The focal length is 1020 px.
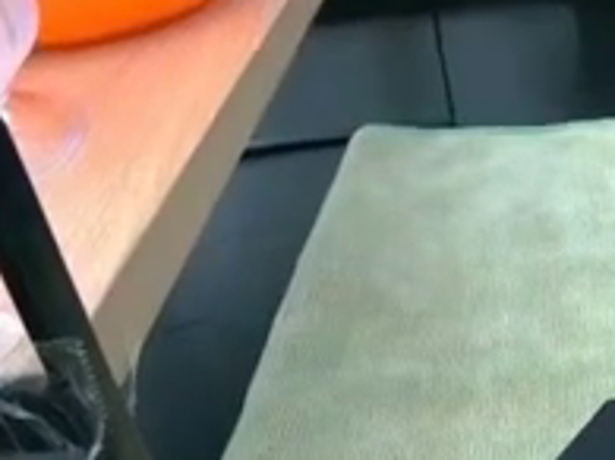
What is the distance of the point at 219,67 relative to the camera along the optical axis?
227mm

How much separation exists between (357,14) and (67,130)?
1.701ft

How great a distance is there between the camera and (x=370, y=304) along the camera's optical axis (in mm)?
389

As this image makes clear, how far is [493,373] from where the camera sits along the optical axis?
0.333m

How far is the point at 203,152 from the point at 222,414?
0.184m

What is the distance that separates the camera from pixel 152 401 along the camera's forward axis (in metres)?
0.380

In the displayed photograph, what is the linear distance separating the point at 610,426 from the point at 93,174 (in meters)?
0.118

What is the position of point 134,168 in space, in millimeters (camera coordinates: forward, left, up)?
(189, 28, 10)

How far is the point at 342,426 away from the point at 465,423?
3.9 cm

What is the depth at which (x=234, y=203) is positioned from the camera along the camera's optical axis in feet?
1.645

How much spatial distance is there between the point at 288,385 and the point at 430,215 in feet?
0.384

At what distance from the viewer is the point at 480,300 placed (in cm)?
37.3

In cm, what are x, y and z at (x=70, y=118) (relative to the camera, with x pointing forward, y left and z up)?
(21.6, 4.3, 2.1)

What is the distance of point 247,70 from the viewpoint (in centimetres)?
22.8

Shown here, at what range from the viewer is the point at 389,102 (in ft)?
1.854

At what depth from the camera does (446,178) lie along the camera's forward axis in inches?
18.26

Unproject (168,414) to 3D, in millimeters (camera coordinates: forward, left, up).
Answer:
(372, 45, -64)
